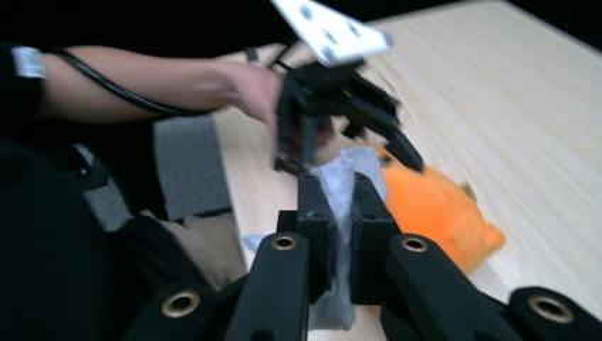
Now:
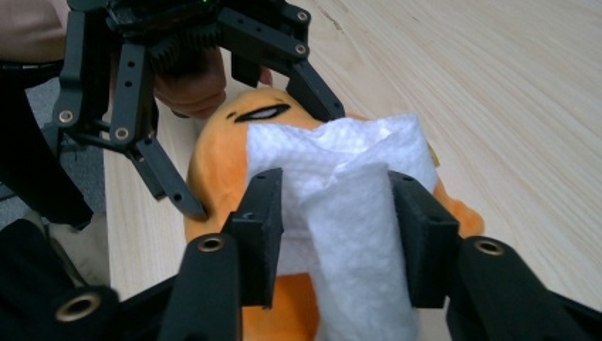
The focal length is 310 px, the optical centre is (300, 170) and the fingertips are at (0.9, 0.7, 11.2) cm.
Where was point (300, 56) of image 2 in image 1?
[394, 126]
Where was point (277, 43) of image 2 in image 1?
[384, 119]
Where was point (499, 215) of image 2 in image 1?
[512, 238]
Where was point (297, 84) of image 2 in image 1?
[394, 144]
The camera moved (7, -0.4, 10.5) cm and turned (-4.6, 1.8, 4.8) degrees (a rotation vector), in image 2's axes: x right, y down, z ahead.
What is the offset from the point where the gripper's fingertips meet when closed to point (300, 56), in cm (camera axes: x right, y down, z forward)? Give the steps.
Same point in image 1: (394, 126)
Lens distortion: small
Without the rotation = (394, 126) rotated by (4.6, -1.8, -4.8) degrees = (380, 93)
Disparity in x = 380 − 300 = 80 px
Pixels from centre = 380 − 300 = 80 px
Depth = (focal length × move right − pixels from centre × move ahead) ÷ disparity = (310 × 7 − 80 × 10.5) ÷ 80 = (2170 − 840) ÷ 80 = 1330 ÷ 80 = 16.6 cm
Right of the camera = (x − centre x) × depth ÷ focal length = (300 − 300) × 16.6 ÷ 310 = 0.0 cm
Down from the camera = (y − centre y) × depth ÷ focal length = (56 − 170) × 16.6 ÷ 310 = -6.1 cm
From the fingertips = (right, down, depth) − fingertips = (0.0, -6.1, 16.6) − (0.9, 0.7, 11.2) = (-0.9, -6.8, 5.4) cm
Is that point where the fingertips would close? no
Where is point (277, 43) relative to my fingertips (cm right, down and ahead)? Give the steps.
Same point in image 1: (384, 119)
Lens distortion: small
Without the rotation = (384, 119) rotated by (4.6, -1.8, -4.8) degrees = (369, 87)
Disparity in x = 369 − 277 = 92 px
Pixels from centre = 369 − 300 = 69 px
Depth = (focal length × move right − pixels from centre × move ahead) ÷ disparity = (310 × 7 − 69 × 10.5) ÷ 92 = (2170 − 724.5) ÷ 92 = 1445.5 ÷ 92 = 15.7 cm
Right of the camera = (x − centre x) × depth ÷ focal length = (277 − 300) × 15.7 ÷ 310 = -1.2 cm
Down from the camera = (y − centre y) × depth ÷ focal length = (43 − 170) × 15.7 ÷ 310 = -6.4 cm
From the fingertips = (right, down, depth) − fingertips = (-1.2, -6.4, 15.7) − (0.9, 0.7, 11.2) = (-2.1, -7.1, 4.5) cm
Is that point where the fingertips would close? no
